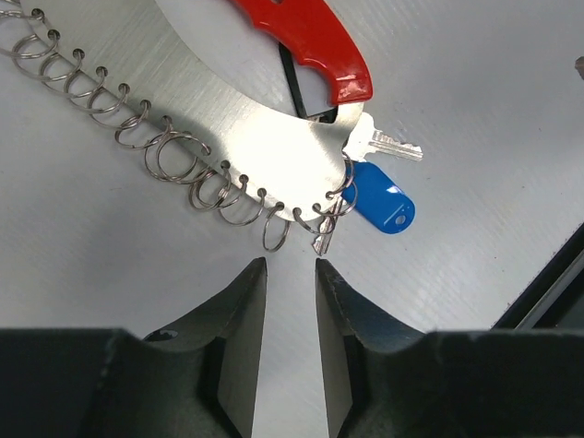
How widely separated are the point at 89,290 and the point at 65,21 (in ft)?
0.360

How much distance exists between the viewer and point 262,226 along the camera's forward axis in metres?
0.174

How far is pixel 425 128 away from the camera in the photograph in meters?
0.189

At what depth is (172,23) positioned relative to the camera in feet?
0.496

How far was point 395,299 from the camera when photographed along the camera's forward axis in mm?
200

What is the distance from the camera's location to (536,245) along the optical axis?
221 millimetres

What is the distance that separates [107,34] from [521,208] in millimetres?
232

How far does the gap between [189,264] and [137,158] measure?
0.052 m

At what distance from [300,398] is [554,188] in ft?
0.643

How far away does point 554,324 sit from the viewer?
0.236 meters

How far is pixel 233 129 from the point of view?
0.160 metres

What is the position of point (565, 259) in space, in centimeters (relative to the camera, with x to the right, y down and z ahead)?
(17.7, 2.6, 23.1)

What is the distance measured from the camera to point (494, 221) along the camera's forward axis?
0.689ft

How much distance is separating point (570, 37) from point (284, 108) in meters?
0.173

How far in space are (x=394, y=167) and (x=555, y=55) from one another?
0.118m

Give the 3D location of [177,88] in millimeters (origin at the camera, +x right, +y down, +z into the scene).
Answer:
(-49, -56, 155)

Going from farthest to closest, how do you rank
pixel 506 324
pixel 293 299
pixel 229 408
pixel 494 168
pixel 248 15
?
1. pixel 506 324
2. pixel 494 168
3. pixel 293 299
4. pixel 248 15
5. pixel 229 408

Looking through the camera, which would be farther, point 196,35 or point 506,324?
point 506,324

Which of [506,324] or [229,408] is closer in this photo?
[229,408]

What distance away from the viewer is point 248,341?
9.4 centimetres

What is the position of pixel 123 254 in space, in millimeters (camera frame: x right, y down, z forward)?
(-74, 15, 159)

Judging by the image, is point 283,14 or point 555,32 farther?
point 555,32

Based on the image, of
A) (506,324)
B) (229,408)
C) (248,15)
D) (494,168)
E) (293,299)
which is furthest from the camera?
(506,324)
